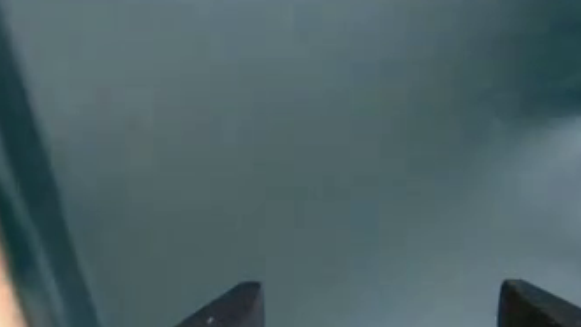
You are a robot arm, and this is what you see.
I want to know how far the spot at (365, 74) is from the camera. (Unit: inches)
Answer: 9.3
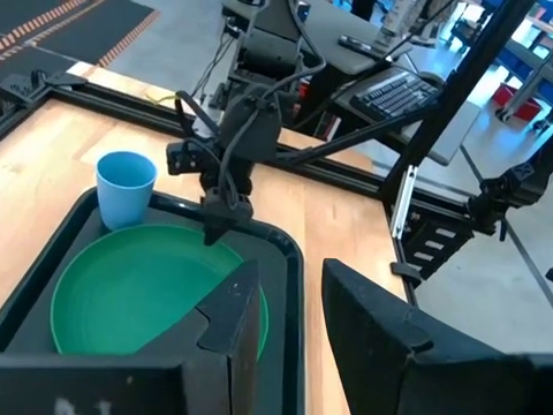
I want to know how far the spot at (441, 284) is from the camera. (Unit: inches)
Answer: 83.2
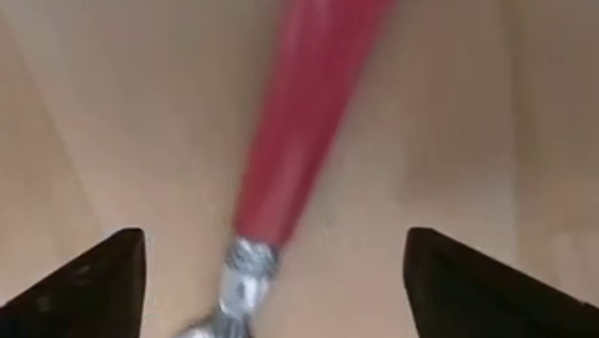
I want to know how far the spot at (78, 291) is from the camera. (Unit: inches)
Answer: 2.9
